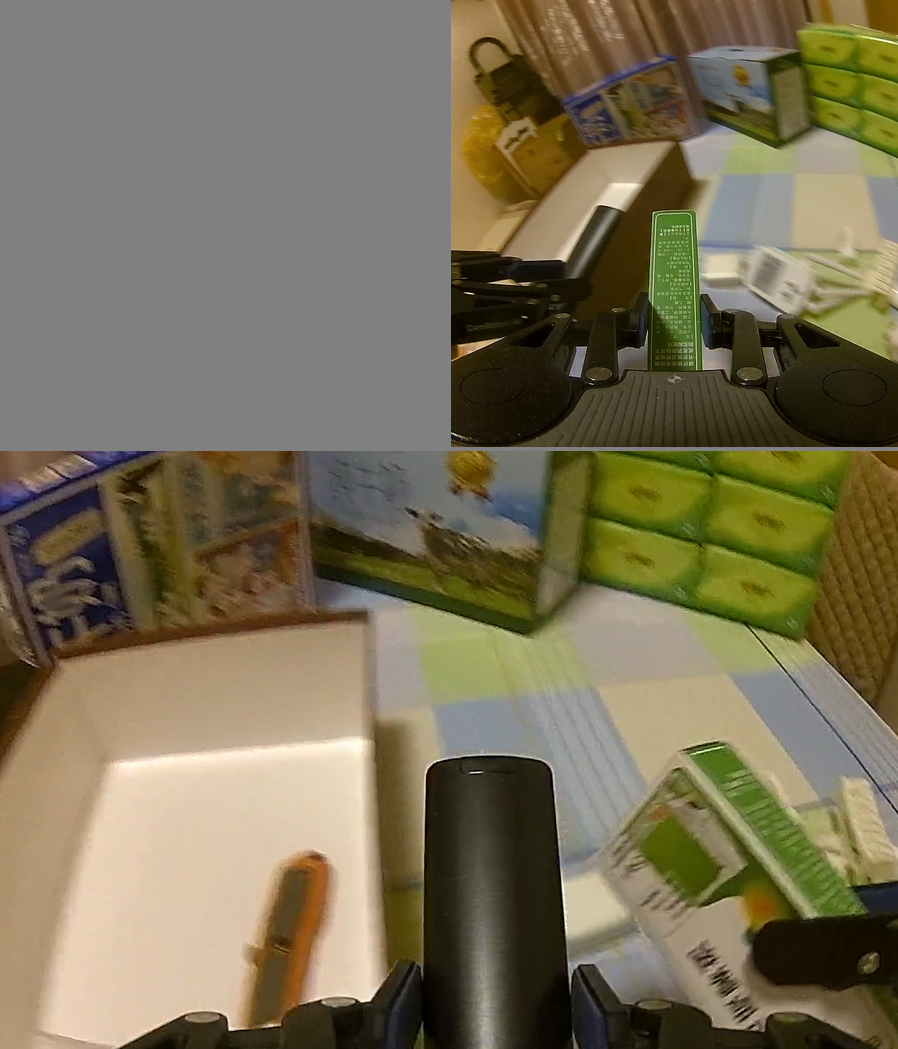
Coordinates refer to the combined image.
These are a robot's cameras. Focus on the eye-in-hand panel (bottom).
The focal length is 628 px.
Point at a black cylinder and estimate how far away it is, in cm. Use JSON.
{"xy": [492, 896], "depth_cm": 15.7}
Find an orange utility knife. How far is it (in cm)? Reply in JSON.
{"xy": [289, 935], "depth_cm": 34.6}
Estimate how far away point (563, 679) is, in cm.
55.6
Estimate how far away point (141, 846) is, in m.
0.400
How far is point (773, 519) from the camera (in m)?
0.545
